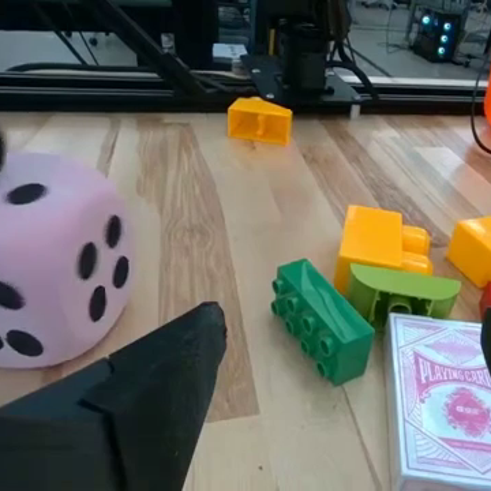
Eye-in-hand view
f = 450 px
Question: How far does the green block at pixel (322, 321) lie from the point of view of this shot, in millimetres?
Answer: approx. 217 millimetres

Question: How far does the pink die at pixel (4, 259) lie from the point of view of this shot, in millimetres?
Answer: approx. 172 millimetres

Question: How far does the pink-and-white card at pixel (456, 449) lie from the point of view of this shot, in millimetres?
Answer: approx. 182 millimetres

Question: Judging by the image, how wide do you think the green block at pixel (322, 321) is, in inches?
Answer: approx. 1.3 inches

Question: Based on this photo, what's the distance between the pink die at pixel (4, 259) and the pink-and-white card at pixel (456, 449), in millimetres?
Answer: approx. 196 millimetres

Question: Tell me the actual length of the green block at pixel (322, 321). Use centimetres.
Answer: approx. 6.8 centimetres

